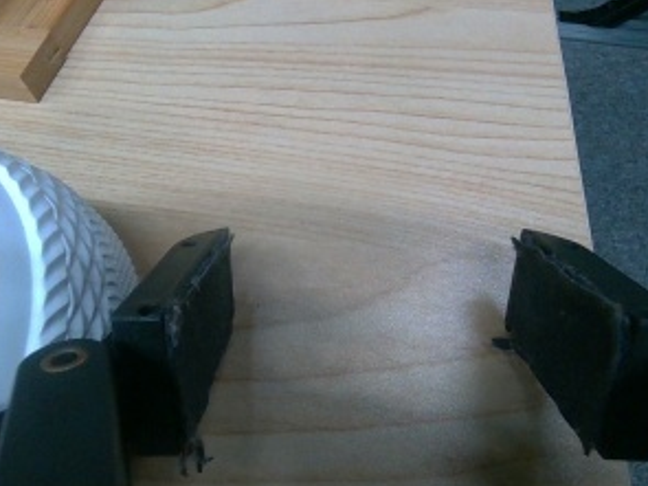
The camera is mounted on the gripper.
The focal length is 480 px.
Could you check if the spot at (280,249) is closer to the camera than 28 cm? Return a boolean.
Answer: True
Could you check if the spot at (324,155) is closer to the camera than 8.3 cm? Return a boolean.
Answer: False
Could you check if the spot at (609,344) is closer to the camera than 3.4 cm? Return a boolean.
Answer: False
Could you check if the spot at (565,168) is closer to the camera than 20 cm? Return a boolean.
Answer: True
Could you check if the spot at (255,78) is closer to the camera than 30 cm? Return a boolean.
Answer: True
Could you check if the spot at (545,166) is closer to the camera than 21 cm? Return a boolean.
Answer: True
